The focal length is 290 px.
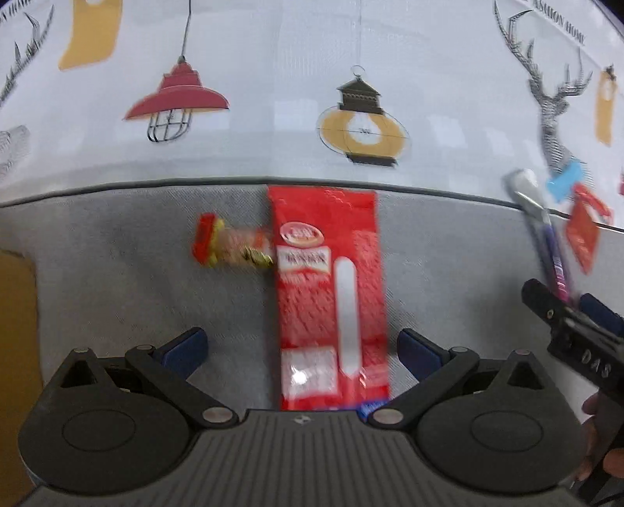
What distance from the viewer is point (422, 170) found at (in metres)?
0.179

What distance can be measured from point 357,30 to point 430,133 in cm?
10.0

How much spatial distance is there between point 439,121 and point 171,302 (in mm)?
224

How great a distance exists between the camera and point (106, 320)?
0.444ft

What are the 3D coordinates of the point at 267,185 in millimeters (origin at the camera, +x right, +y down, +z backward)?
(-22, -44, -163)

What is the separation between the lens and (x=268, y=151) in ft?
0.555

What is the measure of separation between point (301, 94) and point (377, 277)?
0.135 metres

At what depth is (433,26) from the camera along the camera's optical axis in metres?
0.165

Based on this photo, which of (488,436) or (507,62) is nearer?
(488,436)

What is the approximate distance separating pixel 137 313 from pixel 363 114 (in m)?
0.192

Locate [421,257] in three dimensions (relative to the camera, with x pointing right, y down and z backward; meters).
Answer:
(0.069, -0.002, -0.164)

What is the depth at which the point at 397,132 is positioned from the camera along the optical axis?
0.183 m

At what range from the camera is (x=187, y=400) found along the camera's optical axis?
64mm

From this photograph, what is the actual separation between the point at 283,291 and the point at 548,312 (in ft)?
0.538

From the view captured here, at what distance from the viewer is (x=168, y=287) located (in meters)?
0.144

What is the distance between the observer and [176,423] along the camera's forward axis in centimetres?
5.3

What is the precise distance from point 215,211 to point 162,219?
3.2cm

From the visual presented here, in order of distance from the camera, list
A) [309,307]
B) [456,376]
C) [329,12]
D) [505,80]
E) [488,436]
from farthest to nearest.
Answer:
[505,80] → [329,12] → [309,307] → [456,376] → [488,436]

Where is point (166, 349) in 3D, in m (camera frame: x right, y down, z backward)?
(-0.054, 0.035, -0.100)

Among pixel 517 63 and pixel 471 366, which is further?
pixel 517 63

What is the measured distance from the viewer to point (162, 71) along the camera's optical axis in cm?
16.5

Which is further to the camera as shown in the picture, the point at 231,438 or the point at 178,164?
the point at 178,164

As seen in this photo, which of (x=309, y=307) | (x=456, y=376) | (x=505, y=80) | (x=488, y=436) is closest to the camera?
(x=488, y=436)
